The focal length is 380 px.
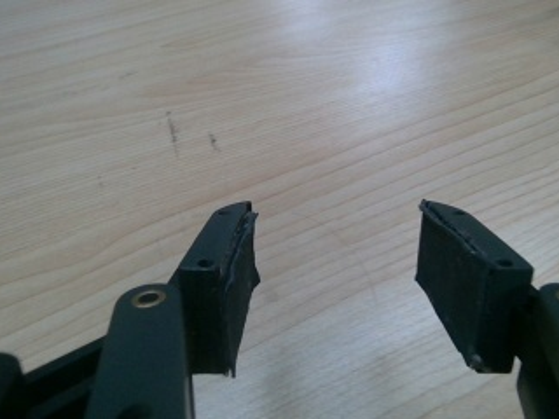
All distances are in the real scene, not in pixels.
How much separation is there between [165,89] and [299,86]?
0.290 feet

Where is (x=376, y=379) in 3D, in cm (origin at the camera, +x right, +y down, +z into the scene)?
(3.5, 6.1, 13.3)

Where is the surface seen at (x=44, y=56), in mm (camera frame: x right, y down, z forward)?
(-176, -115, 292)

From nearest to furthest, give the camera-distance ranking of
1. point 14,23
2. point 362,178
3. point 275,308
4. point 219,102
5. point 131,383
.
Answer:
1. point 131,383
2. point 275,308
3. point 362,178
4. point 219,102
5. point 14,23

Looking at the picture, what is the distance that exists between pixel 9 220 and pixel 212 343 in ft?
0.567

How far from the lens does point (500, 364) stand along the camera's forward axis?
7.4cm

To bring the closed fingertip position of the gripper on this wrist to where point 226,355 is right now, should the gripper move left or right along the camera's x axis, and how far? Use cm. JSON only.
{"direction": "left", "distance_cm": 2.6}

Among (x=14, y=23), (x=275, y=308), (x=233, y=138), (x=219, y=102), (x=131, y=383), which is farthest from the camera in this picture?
(x=14, y=23)

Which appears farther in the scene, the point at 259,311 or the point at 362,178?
the point at 362,178

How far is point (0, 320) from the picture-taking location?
0.164 meters

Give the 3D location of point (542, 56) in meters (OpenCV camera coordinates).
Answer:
(0.171, -0.100, 0.236)

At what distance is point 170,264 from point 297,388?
77mm

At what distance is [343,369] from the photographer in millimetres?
136

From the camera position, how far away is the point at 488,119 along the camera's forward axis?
0.678 feet

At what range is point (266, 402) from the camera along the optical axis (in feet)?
0.436

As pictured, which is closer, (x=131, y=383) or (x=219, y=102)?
(x=131, y=383)

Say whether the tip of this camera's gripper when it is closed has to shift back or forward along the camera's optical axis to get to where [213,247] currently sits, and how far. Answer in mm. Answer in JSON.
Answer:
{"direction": "back", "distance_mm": 31}

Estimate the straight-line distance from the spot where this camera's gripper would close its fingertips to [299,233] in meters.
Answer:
0.062

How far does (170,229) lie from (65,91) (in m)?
0.150

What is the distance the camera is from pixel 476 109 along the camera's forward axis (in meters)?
0.213

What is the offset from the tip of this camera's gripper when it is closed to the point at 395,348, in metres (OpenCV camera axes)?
(0.028, 0.044, 0.026)

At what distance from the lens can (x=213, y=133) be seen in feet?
0.727

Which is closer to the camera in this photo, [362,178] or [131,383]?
[131,383]

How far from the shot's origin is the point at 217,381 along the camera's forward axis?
0.139 metres

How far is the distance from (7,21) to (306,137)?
298 mm

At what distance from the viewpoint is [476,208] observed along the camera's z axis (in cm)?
17.2

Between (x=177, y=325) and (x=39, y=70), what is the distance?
0.961 ft
